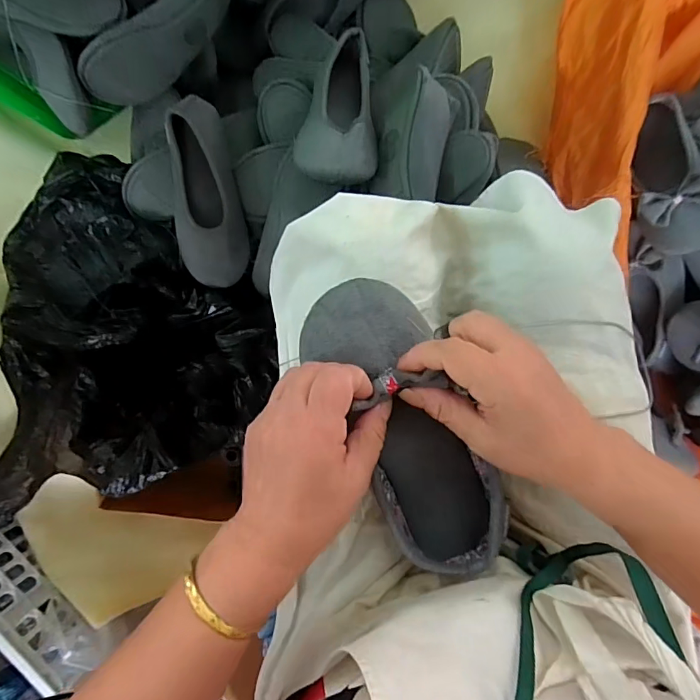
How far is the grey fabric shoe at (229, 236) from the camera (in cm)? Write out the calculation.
Opposite edges: (180, 100), (224, 287)
Real size parallel to the image plane: about 25.5 cm
Apparent size = sqrt((224 - 180)^2 + (287 - 100)^2) = 192 px
Focal length: about 450 px
Depth = focal length * real size / apparent size = 450 * 25.5 / 192 = 59.8 cm
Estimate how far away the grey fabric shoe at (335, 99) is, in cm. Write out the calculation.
Opposite edges: (346, 29), (361, 183)
Real size parallel to the image plane: about 18.0 cm
Apparent size = sqrt((361 - 346)^2 + (183 - 29)^2) = 155 px
Depth = focal length * real size / apparent size = 450 * 18.0 / 155 = 52.3 cm
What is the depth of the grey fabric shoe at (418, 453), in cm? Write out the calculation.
Opposite edges: (334, 286), (485, 568)
Real size parallel to the image plane: about 22.4 cm
Apparent size = sqrt((485 - 334)^2 + (568 - 286)^2) = 320 px
Depth = focal length * real size / apparent size = 450 * 22.4 / 320 = 31.5 cm
